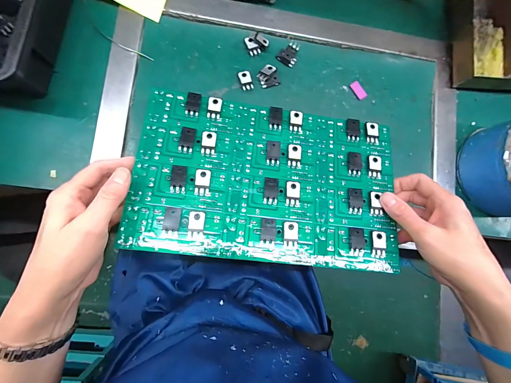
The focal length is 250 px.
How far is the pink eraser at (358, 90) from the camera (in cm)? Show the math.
Opposite edges: (352, 82), (364, 99)
Actual span ~ 2.8 cm
Span in pixels = sqrt((364 - 352)**2 + (99 - 82)**2) = 21 px
Depth = focal length * actual span / span in pixels = 250 * 2.8 / 21 = 33.3 cm
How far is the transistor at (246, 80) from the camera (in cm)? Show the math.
Opposite edges: (242, 71), (248, 90)
Actual span ~ 2.6 cm
Span in pixels = sqrt((248 - 242)**2 + (90 - 71)**2) = 20 px
Depth = focal length * actual span / span in pixels = 250 * 2.6 / 20 = 32.5 cm
